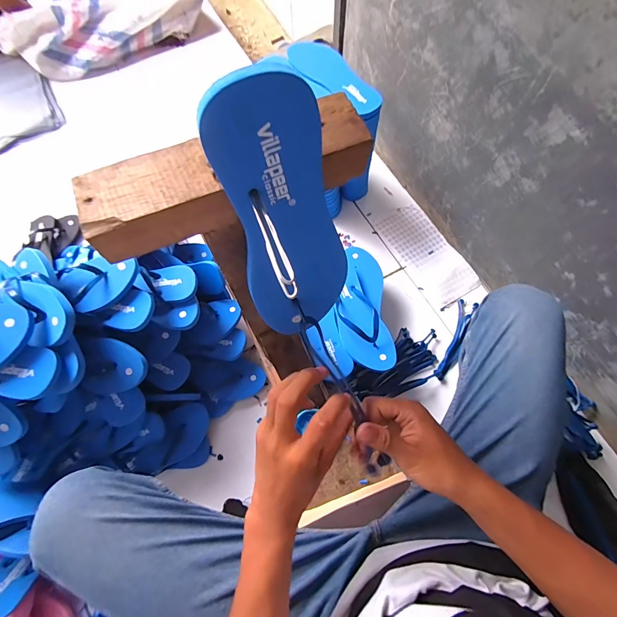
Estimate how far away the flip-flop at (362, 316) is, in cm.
69.8
